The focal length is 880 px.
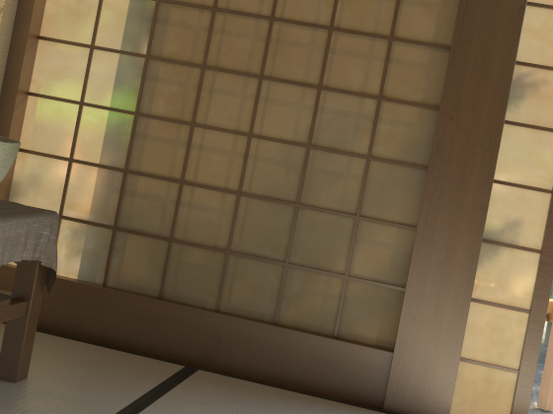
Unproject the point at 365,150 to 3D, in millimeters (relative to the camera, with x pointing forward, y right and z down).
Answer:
(3578, 367, -233)

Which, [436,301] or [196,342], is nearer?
[436,301]

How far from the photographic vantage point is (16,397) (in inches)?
117

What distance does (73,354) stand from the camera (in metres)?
3.56

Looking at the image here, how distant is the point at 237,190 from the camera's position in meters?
3.71

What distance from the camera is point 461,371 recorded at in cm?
364

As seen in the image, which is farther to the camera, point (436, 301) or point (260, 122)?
point (260, 122)

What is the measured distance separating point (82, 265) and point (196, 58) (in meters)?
1.02

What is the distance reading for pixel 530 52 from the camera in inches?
138

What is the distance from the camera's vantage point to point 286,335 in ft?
11.9

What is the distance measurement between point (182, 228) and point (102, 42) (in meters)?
0.88

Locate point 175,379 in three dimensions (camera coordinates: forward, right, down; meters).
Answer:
(3.46, -0.38, 0.66)

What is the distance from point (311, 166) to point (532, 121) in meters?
0.93

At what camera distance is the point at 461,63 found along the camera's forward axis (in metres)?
3.38

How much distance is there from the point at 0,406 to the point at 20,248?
0.49 m

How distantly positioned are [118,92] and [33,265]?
102 cm

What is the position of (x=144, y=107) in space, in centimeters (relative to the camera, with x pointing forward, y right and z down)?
(379, -56, -43)

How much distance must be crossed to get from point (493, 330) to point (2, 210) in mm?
1967

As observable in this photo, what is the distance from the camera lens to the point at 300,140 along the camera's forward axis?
364cm

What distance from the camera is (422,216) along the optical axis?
3.44m
